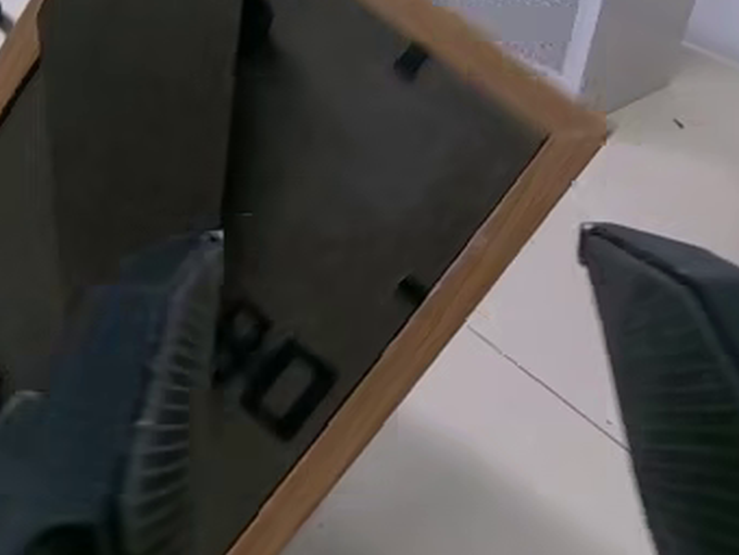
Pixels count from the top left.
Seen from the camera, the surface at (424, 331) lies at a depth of 181 mm.
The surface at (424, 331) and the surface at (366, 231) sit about 24 mm from each other.
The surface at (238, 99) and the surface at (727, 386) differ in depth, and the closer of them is the surface at (727, 386).
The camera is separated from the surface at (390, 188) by 178 mm.
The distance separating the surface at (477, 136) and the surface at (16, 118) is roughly 106 mm.
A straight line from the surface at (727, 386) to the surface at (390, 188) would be 112 mm long.
